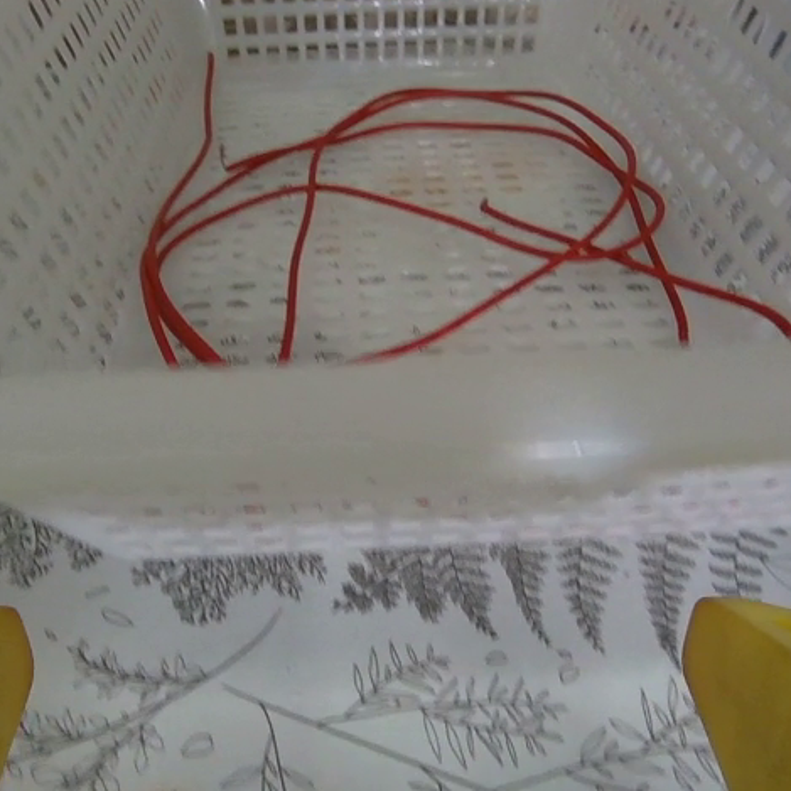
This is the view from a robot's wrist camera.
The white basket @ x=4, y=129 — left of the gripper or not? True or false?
True
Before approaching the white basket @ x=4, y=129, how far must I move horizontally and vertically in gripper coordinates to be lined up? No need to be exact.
9 cm left / 6 cm up
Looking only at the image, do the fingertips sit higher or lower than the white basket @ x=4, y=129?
Lower
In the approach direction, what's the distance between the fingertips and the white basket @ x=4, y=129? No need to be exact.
12 cm
